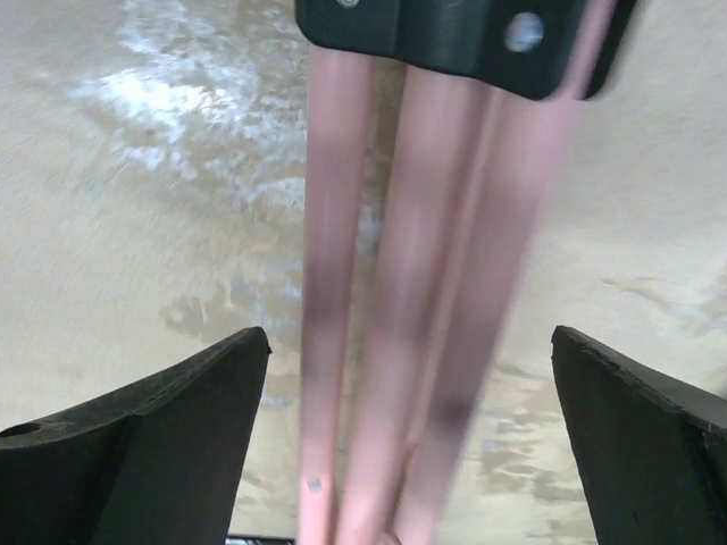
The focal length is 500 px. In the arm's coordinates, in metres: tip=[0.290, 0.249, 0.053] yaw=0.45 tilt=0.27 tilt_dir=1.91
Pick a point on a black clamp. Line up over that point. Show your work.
Black clamp: at (498, 42)
Where the gripper would land: (406, 366)
Gap right in the image ≈ 0.016 m
Gap up in the image ≈ 0.090 m
Image right, in the arm's axes = (cos(yaw), sin(yaw)) = (cos(0.45), sin(0.45)) = (0.900, 0.435)
Image up, in the arm's axes = (-sin(yaw), cos(yaw)) = (-0.435, 0.900)
Move = gap right · image right + gap up · image up = 0.016 · (0.900, 0.435) + 0.090 · (-0.435, 0.900) = (-0.025, 0.088) m
Goal = tip + move = (0.290, 0.249) + (-0.025, 0.088) = (0.265, 0.337) m
Length of the move = √((-0.025)² + 0.088²) = 0.091 m
Lined up already (within 0.02 m)? 0.091 ≥ 0.02, so no
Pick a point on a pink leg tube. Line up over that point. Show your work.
Pink leg tube: at (341, 70)
Where the gripper would land: (406, 366)
Gap right in the image ≈ -0.012 m
Gap up in the image ≈ 0.083 m
Image right, in the arm's axes = (cos(yaw), sin(yaw)) = (cos(0.45), sin(0.45)) = (0.900, 0.435)
Image up, in the arm's axes = (-sin(yaw), cos(yaw)) = (-0.435, 0.900)
Move = gap right · image right + gap up · image up = -0.012 · (0.900, 0.435) + 0.083 · (-0.435, 0.900) = (-0.047, 0.069) m
Goal = tip + move = (0.290, 0.249) + (-0.047, 0.069) = (0.243, 0.318) m
Length of the move = √((-0.047)² + 0.069²) = 0.083 m
Lined up already (within 0.02 m)? 0.083 ≥ 0.02, so no
